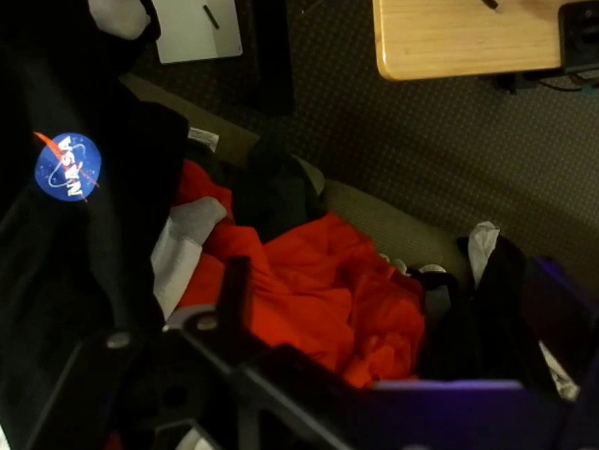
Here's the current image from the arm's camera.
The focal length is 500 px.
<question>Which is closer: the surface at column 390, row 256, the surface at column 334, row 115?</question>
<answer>the surface at column 390, row 256</answer>
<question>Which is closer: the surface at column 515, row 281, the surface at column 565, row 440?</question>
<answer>the surface at column 565, row 440</answer>
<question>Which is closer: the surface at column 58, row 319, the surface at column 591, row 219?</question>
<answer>the surface at column 58, row 319</answer>
